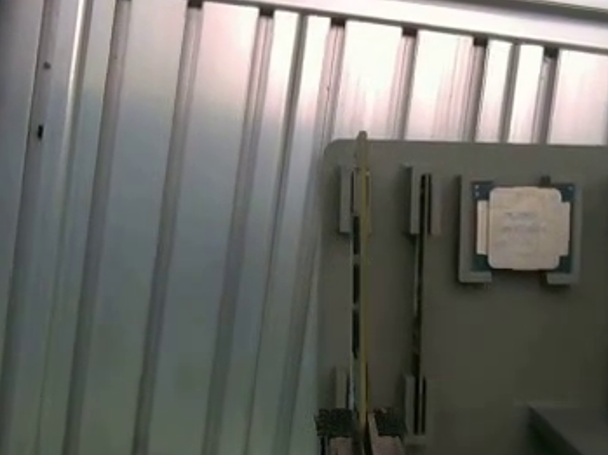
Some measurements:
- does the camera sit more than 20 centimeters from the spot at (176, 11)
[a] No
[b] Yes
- b
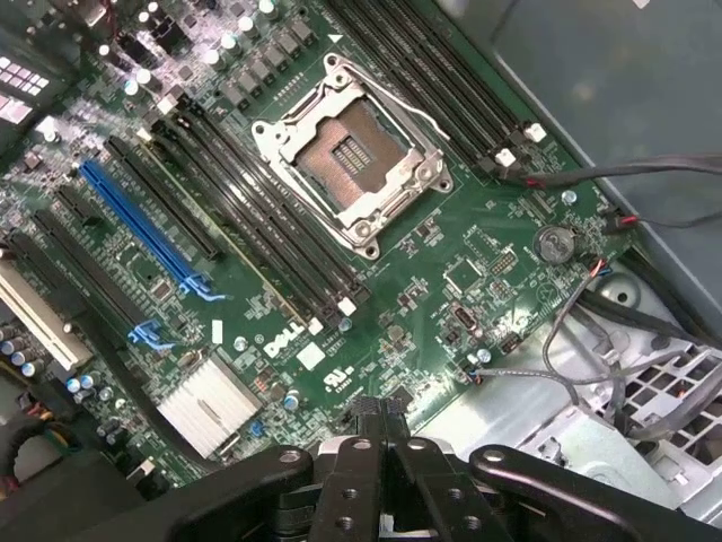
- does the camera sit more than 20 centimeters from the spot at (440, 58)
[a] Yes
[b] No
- a
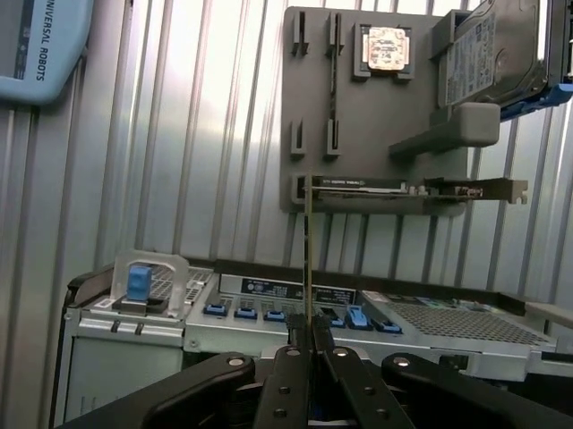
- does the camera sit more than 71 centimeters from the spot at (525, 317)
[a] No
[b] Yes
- a
